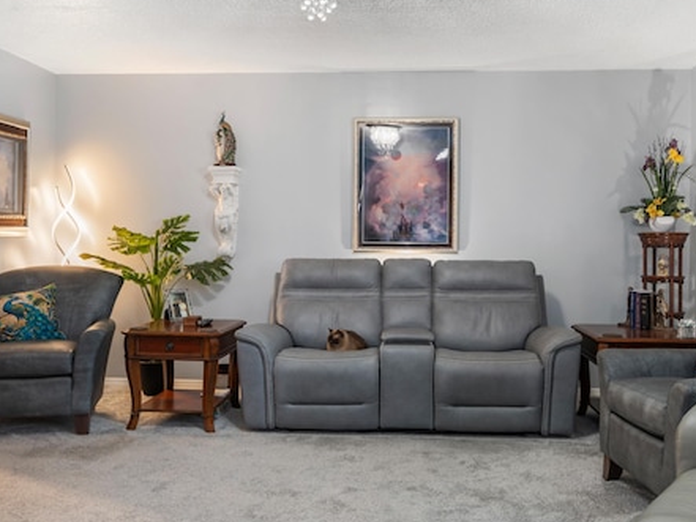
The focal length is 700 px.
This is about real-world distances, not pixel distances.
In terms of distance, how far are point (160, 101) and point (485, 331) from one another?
2892 millimetres

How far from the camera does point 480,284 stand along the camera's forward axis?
15.1ft

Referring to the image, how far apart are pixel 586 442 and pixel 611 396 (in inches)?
33.8

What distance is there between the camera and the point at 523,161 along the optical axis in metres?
4.98

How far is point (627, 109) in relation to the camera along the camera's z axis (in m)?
4.91

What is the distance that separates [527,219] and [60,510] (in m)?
3.49

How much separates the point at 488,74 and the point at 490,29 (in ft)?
3.04

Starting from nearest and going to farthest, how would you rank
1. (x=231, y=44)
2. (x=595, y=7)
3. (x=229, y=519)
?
1. (x=229, y=519)
2. (x=595, y=7)
3. (x=231, y=44)

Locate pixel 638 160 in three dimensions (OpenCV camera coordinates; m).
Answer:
(2.04, -0.71, 4.89)

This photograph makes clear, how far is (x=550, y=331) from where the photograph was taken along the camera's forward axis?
13.7 ft

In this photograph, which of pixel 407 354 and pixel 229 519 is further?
pixel 407 354

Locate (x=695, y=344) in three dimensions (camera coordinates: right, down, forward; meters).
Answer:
(1.94, 0.47, 3.89)

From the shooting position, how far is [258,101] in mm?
5159

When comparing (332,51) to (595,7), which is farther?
(332,51)

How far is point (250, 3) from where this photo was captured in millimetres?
3720

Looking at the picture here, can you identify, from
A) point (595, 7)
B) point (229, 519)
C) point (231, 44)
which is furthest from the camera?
point (231, 44)

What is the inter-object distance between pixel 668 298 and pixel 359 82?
265 cm

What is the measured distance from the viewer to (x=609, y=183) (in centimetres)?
492

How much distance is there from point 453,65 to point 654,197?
1.62 meters

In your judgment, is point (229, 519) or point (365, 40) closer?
point (229, 519)

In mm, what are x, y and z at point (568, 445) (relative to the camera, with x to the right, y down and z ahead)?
(1212, 1012, 3823)

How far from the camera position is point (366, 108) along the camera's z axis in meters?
5.08

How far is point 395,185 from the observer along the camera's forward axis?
5.03 m
